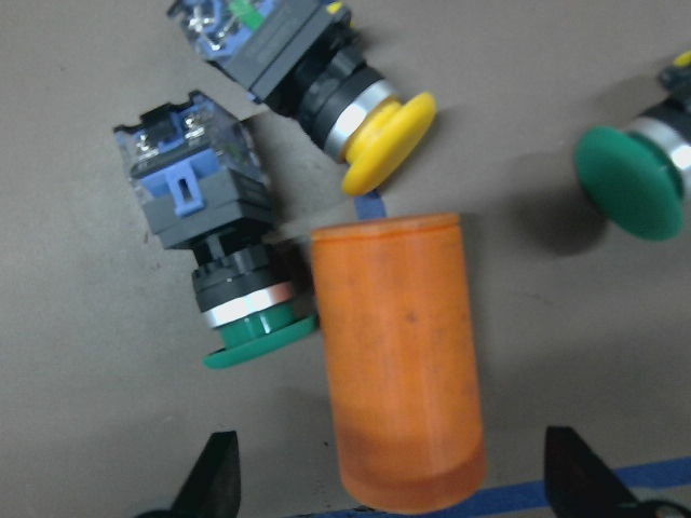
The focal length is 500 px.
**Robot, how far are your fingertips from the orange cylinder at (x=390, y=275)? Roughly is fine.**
about 60 millimeters

